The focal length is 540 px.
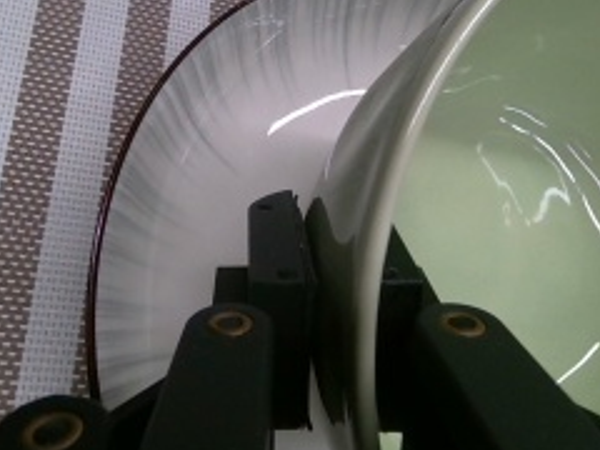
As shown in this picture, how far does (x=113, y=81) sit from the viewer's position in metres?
0.139

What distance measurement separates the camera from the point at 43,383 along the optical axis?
0.117 meters

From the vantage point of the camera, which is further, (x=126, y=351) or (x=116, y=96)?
(x=116, y=96)

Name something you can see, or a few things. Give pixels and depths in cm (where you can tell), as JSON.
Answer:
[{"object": "white plate", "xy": [223, 143], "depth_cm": 13.2}, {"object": "bowl", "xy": [598, 196]}]

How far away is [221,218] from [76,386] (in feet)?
0.165

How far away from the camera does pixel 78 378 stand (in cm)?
12.0

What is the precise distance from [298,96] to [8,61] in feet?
0.244

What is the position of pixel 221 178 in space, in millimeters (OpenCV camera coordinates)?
(-19, -11, 132)

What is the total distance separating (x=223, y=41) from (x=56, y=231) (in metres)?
0.060

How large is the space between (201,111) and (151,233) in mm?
31

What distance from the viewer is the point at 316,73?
0.147m

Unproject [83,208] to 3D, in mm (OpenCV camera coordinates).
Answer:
(-53, -4, 129)

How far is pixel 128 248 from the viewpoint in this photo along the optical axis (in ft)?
0.351

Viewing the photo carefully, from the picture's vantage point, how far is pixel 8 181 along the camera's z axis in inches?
4.88

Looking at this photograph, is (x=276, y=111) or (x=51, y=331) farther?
(x=276, y=111)

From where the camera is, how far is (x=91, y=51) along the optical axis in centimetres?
13.9

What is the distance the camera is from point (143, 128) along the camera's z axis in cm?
10.8

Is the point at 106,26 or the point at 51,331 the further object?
the point at 106,26
